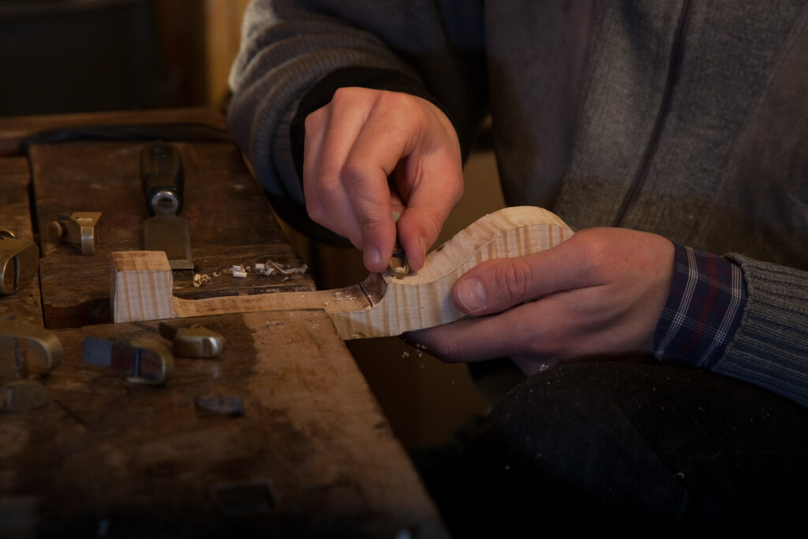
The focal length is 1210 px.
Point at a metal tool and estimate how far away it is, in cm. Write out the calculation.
Position in the image: (165, 203)
Endpoints: (157, 144), (174, 268)
Span in the image = sqrt((174 - 157)**2 + (268 - 144)**2) = 125 px
Physical span ~ 8.1 cm
Depth = focal length * physical span / span in the image = 1210 * 8.1 / 125 = 78.4 cm
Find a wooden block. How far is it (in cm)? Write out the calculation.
Position in the image: (387, 290)
Endpoints: (115, 319), (571, 232)
Span in the image = sqrt((571 - 115)**2 + (319 - 232)**2) = 464 px
Physical span ~ 25.9 cm
Depth = focal length * physical span / span in the image = 1210 * 25.9 / 464 = 67.5 cm
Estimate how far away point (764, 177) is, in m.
0.800
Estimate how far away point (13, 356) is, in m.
0.571
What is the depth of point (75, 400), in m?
0.556
